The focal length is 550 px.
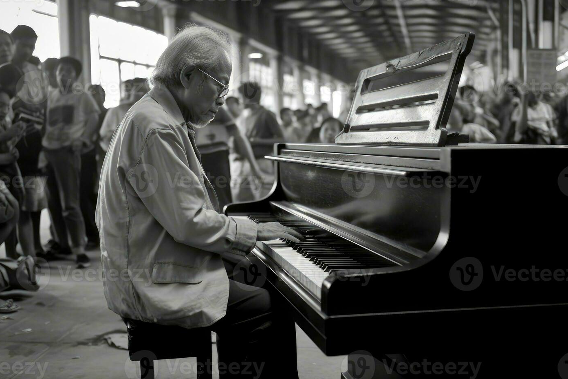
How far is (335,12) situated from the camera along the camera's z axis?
10.9 meters

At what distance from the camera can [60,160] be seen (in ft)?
20.1

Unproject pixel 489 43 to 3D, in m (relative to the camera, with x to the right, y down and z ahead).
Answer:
(5.62, -3.98, 15.15)

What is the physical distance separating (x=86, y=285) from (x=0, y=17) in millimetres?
2650

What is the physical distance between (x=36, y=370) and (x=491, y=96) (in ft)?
36.4

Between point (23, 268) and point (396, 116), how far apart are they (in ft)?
13.6

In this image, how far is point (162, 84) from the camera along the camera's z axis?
7.16ft

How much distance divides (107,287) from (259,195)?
20.8 ft

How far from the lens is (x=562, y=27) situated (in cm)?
1083

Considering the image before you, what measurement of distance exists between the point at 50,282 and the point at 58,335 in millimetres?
1655

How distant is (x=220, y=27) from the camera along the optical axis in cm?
992

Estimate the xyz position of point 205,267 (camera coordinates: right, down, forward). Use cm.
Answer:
(-29, 29, 205)

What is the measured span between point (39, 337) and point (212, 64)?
282 centimetres

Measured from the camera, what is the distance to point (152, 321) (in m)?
1.97

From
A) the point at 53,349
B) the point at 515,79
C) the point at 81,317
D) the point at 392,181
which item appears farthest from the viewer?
the point at 515,79

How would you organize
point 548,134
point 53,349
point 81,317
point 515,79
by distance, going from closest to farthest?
1. point 53,349
2. point 81,317
3. point 548,134
4. point 515,79

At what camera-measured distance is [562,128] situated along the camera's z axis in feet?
29.4

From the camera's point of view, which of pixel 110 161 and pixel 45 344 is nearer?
pixel 110 161

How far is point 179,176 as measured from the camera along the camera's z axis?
1.93 m

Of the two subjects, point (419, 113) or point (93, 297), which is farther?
point (93, 297)

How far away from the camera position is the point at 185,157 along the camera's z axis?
6.61 ft

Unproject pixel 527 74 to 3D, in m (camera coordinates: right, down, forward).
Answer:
(3.68, -1.74, 8.39)
